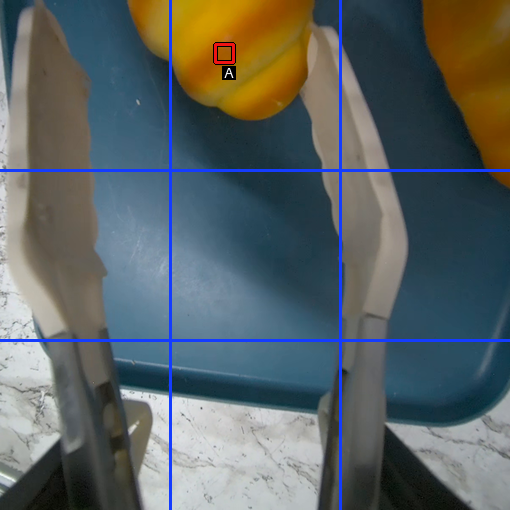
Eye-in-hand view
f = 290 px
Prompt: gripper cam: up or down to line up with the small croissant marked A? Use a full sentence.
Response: Seen from the hand camera, aiming at the small croissant marked A calls for a shift up.

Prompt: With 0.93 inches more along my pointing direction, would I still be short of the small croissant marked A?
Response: yes

